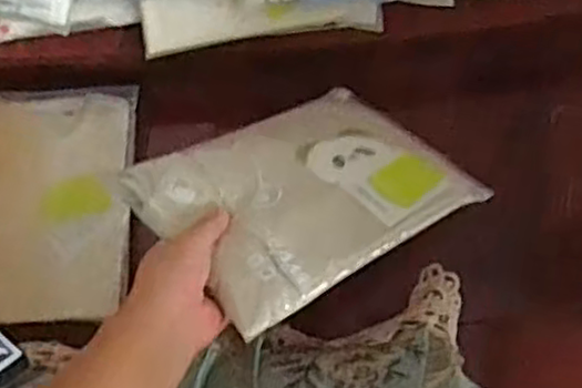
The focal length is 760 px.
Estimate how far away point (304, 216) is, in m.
0.637
